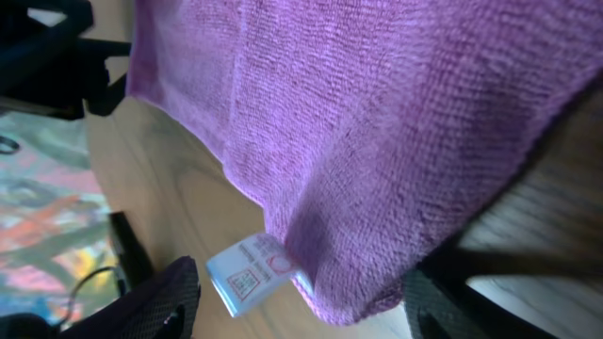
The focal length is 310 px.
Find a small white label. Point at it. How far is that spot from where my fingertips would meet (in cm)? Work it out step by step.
Where the fingertips would meet: pixel (298, 280), depth: about 9.5 cm
Small white label: pixel (247, 277), depth: about 9.6 cm
Ahead = object depth - fingertip depth = 9.6 - 9.5 = 0.1 cm
Right of the fingertips: about -1.6 cm
Down from the fingertips: about 0.0 cm
Total distance = sqrt(ahead^2 + right^2 + down^2) = sqrt(0.1^2 + (-1.6)^2 + 0.0^2) = 1.6 cm
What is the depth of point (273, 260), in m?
0.103
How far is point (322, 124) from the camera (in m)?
0.112
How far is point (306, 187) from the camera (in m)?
0.114
